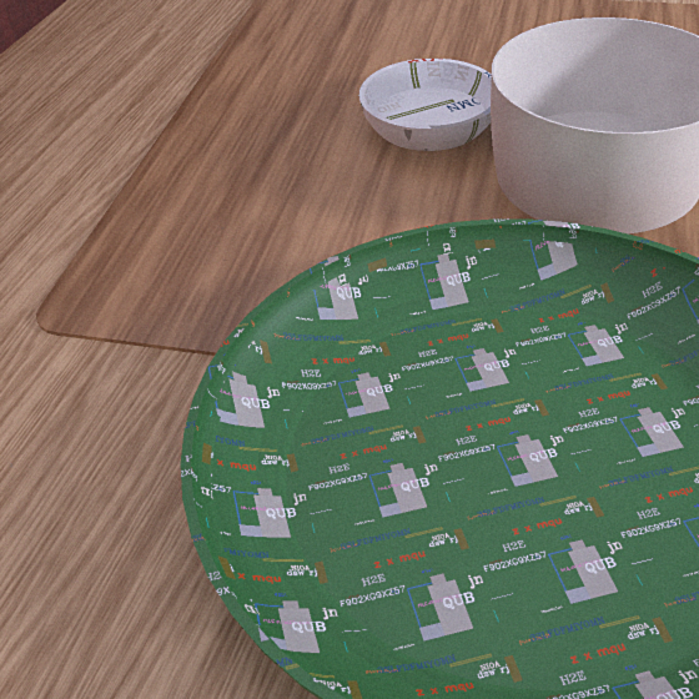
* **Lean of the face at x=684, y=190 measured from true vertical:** 8 deg
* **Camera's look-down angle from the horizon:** 44 deg
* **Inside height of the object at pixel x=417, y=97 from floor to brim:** 0.6 inches
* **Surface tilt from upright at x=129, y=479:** 90 deg
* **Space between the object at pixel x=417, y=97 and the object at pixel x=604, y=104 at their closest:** 0.3 inches
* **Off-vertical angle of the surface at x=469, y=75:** 15 deg
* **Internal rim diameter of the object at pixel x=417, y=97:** 2.9 inches
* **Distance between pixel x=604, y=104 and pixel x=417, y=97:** 4.2 inches
